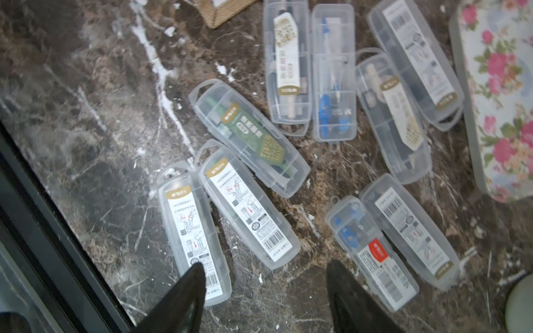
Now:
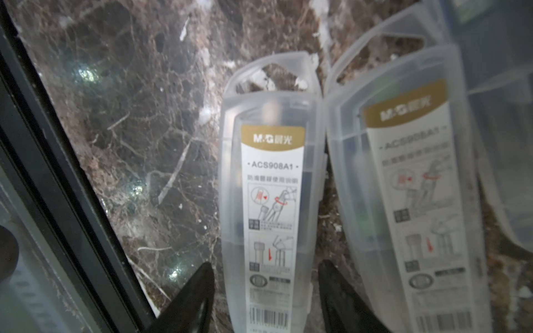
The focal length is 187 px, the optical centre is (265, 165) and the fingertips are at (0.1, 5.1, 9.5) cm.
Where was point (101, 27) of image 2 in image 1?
[94, 173]
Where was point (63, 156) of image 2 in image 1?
[71, 246]
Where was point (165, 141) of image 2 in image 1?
[134, 214]
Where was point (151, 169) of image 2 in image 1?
[128, 232]
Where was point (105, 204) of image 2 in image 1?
[100, 267]
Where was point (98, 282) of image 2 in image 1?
out of view
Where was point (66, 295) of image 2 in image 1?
out of view
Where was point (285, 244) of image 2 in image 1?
[199, 235]
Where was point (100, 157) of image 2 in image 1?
[96, 237]
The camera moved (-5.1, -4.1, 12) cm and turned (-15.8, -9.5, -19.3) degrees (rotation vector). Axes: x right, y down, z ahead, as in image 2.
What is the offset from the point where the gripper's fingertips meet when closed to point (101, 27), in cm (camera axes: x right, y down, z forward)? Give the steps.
Same point in image 1: (94, 173)
Lens distortion: small
Without the rotation = (94, 173) rotated by (15.8, 9.5, 19.3) degrees = (149, 74)
Disparity in x = 149 - 101 = 48 px
Pixels from centre = 149 - 265 = -116 px
Depth = (focal length * move right - pixels from centre * move ahead) / disparity = (187 * (-5.1) - (-116) * 12) / 48 = (-953.7 - (-1392)) / 48 = 438.3 / 48 = 9.1 cm
Right of the camera ≈ -8.0 cm
Down from the camera ≈ -6.3 cm
From the fingertips = (right, down, depth) - fingertips = (-8.0, -6.3, 9.1) - (0.1, 5.1, 9.5) = (-8.1, -11.4, -0.4) cm
Between the fingers? no
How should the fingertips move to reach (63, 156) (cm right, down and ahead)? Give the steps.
Same point in image 1: (71, 246)
Lens distortion: small
Without the rotation = (71, 246) rotated by (15.8, 9.5, 19.3) degrees = (126, 133)
Disparity in x = 126 - 63 = 63 px
Pixels from centre = 126 - 265 = -139 px
Depth = (focal length * move right - pixels from centre * move ahead) / disparity = (187 * (-5.1) - (-139) * 12) / 63 = (-953.7 - (-1668)) / 63 = 714.3 / 63 = 11.3 cm
Right of the camera = (x - centre x) * depth / focal length = (63 - 265) * 11.3 / 187 = -12.2 cm
Down from the camera = (y - centre y) * depth / focal length = (156 - 165) * 11.3 / 187 = -0.5 cm
From the fingertips = (right, down, depth) - fingertips = (-12.2, -0.5, 11.3) - (0.1, 5.1, 9.5) = (-12.3, -5.6, 1.8) cm
Between the fingers? no
